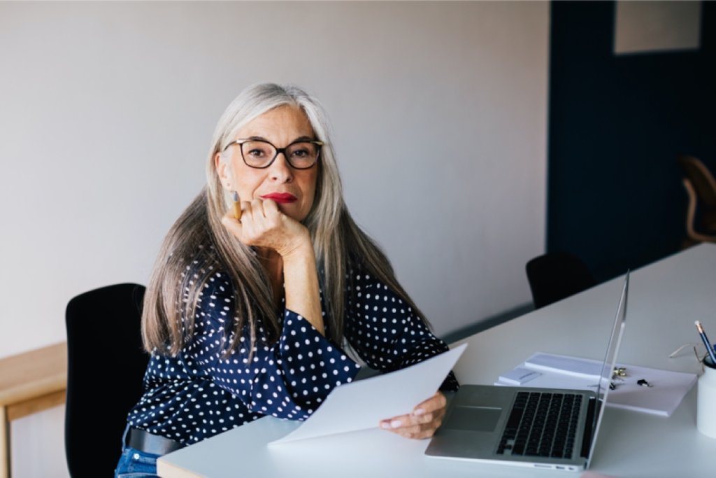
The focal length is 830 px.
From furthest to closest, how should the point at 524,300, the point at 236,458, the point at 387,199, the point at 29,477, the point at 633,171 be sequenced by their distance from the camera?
the point at 633,171
the point at 524,300
the point at 387,199
the point at 29,477
the point at 236,458

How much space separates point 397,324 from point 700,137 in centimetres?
582

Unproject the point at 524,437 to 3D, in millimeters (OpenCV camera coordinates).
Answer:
(282, 336, 1409)

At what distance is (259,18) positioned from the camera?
3.31 m

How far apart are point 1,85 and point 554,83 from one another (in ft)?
12.1

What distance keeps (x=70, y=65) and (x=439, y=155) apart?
2.10m

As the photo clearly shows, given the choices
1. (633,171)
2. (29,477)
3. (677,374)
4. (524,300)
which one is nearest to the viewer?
(677,374)

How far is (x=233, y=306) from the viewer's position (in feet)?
5.26

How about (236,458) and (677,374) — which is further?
(677,374)

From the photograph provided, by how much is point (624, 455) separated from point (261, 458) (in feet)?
1.99

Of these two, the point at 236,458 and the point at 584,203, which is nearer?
the point at 236,458

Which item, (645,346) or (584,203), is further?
(584,203)

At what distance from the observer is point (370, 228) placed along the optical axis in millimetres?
3939

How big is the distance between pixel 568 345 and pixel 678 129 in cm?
527

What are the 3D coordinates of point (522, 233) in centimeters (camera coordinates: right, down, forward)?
(100, -3, 505)

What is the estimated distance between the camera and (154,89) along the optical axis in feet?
9.78

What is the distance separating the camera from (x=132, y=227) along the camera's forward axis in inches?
117

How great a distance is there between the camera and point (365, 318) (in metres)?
1.92

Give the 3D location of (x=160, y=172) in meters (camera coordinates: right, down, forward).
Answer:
(-0.72, -0.24, 3.04)

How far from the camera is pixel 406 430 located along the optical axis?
143 centimetres

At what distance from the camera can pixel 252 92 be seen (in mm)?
1720

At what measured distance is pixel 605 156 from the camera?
5.94 m

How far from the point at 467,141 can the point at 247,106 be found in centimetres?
292
